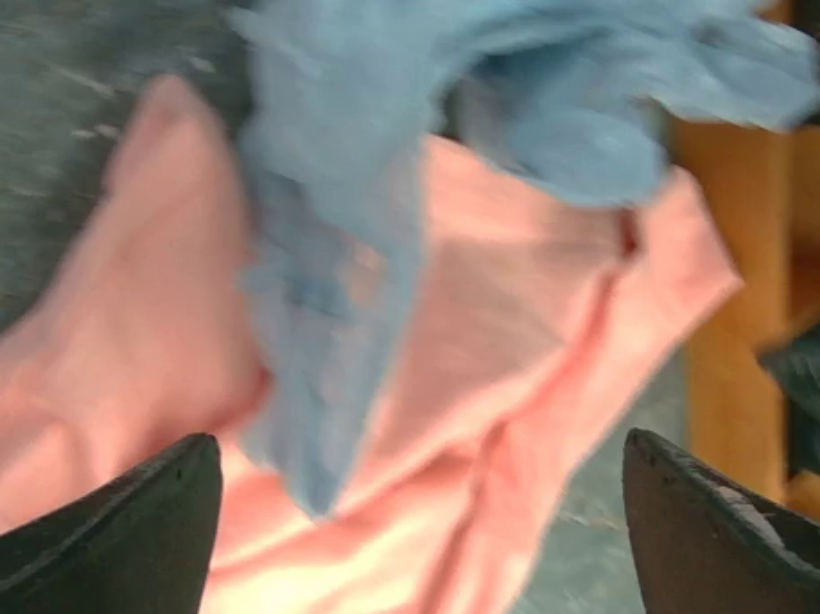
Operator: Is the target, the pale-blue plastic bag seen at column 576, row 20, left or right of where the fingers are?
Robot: right
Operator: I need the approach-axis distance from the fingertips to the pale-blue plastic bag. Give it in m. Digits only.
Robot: 0.090
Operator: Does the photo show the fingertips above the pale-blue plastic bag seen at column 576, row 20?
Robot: no
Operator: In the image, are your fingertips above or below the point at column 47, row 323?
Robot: below
